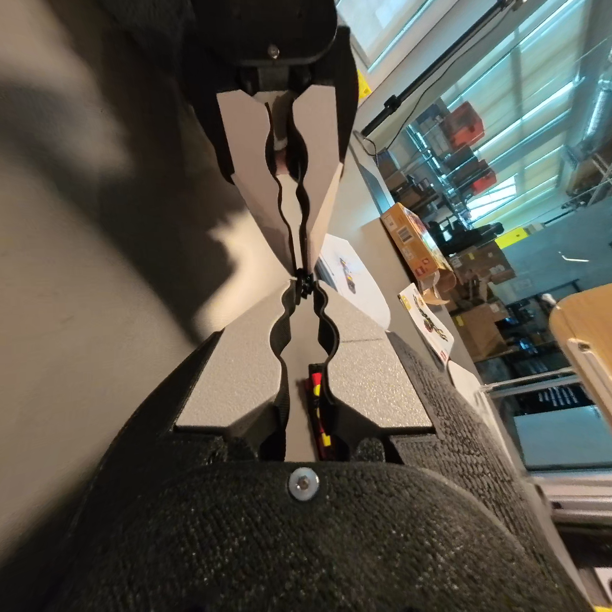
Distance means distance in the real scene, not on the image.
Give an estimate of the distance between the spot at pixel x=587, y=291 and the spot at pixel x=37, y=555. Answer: 58.9 cm
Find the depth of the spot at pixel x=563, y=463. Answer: 299.8 cm
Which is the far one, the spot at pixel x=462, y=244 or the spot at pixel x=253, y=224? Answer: the spot at pixel x=462, y=244
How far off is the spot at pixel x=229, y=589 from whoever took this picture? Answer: 3.8 cm
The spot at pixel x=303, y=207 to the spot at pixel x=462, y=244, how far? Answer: 428.3 cm
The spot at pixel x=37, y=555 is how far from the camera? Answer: 8.0 cm
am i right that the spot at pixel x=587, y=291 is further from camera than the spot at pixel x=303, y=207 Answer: yes
